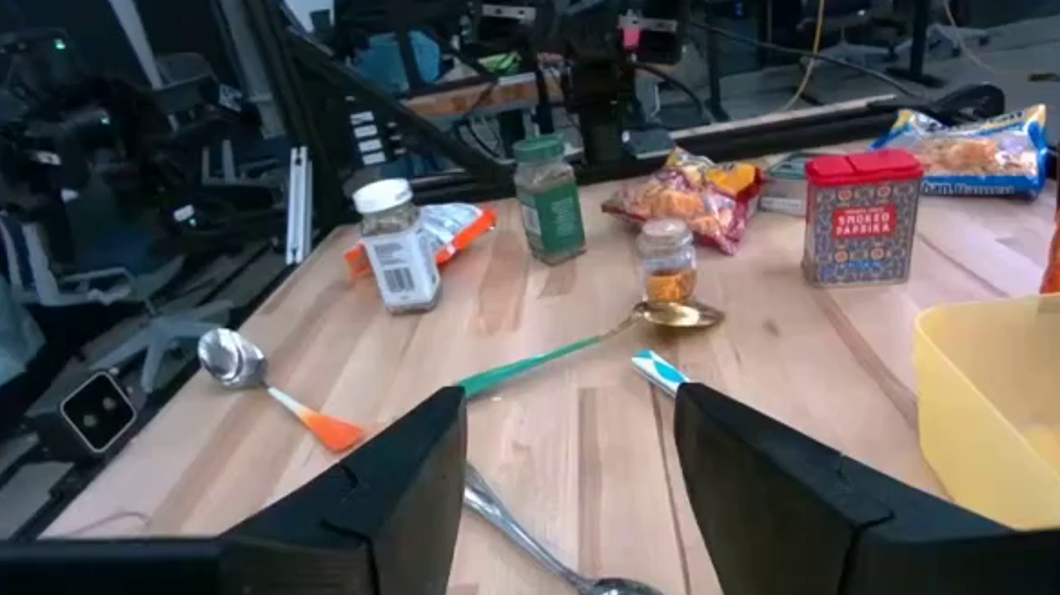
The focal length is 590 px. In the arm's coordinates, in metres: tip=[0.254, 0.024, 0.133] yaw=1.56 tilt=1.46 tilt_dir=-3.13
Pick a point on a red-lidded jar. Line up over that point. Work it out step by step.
Red-lidded jar: pixel (863, 184)
Spot straight below the gripper: below the image
Gap right in the image ≈ 0.191 m
Gap up in the image ≈ 0.283 m
Image right, in the arm's axes = (cos(yaw), sin(yaw)) = (cos(1.56), sin(1.56)) = (0.011, 1.000)
Image up, in the arm's axes = (-sin(yaw), cos(yaw)) = (-1.000, 0.011)
Move = gap right · image right + gap up · image up = 0.191 · (0.011, 1.000) + 0.283 · (-1.000, 0.011) = (-0.281, 0.194) m
Target = tip + move = (0.254, 0.024) + (-0.281, 0.194) = (-0.027, 0.218) m
Distance to move = √((-0.281)² + 0.194²) = 0.341 m
Lined up before moving (within 0.02 m)? 0.341 ≥ 0.02, so no
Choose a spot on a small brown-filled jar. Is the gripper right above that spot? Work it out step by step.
Small brown-filled jar: pixel (665, 238)
Spot straight below the gripper: below the image
Gap right in the image ≈ 0.066 m
Gap up in the image ≈ 0.297 m
Image right, in the arm's axes = (cos(yaw), sin(yaw)) = (cos(1.56), sin(1.56)) = (0.011, 1.000)
Image up, in the arm's axes = (-sin(yaw), cos(yaw)) = (-1.000, 0.011)
Move = gap right · image right + gap up · image up = 0.066 · (0.011, 1.000) + 0.297 · (-1.000, 0.011) = (-0.296, 0.069) m
Target = tip + move = (0.254, 0.024) + (-0.296, 0.069) = (-0.042, 0.093) m
Distance to move = √((-0.296)² + 0.069²) = 0.304 m
Lined up (within 0.02 m)? 0.304 ≥ 0.02, so no
